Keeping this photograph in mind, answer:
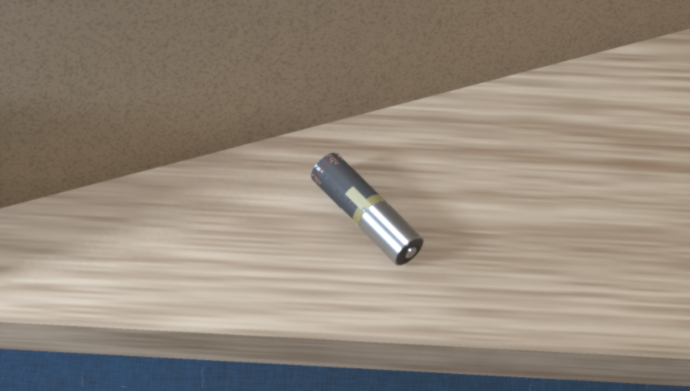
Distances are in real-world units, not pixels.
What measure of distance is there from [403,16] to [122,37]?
0.138 metres

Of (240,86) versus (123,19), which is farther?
(240,86)

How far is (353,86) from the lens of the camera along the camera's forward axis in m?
0.673

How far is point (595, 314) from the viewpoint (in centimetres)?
62.3

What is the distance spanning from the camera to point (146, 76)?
616mm

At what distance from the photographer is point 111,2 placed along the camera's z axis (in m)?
0.572

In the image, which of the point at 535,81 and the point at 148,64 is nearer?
the point at 148,64

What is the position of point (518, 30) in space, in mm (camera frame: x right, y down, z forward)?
(89, -84, 681)

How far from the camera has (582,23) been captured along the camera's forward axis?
69.4cm

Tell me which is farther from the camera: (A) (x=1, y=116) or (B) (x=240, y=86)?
(B) (x=240, y=86)

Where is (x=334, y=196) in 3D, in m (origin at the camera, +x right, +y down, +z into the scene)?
(-0.005, 0.001, 0.648)

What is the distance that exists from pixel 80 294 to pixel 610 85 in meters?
0.296

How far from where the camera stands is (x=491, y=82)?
70.6 cm

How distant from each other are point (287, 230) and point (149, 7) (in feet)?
0.437

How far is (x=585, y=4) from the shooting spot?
683 mm

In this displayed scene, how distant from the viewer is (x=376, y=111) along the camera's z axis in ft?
2.278

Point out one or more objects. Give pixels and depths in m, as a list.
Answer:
- battery (367, 208): 0.636 m

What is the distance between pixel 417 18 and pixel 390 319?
147 mm
